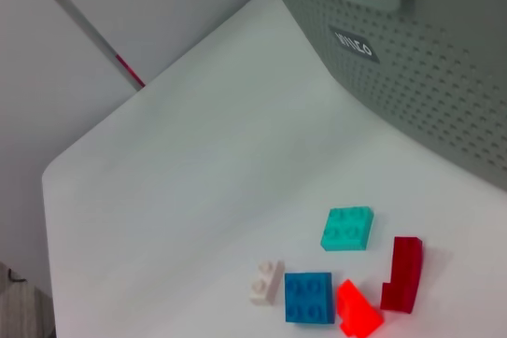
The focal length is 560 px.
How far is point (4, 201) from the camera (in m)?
0.860
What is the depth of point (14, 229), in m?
0.887
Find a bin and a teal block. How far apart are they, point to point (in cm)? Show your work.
Bin: pixel (413, 56), depth ≈ 30.9 cm
Teal block: pixel (347, 228), depth ≈ 39.3 cm
Gap across the image ≈ 11.1 cm
Depth gap = 39.3 - 30.9 = 8.4 cm
Straight-line distance = √(gap across the image² + depth gap²) = √(11.1² + 8.4²) = 13.9 cm
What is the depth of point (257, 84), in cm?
62.9
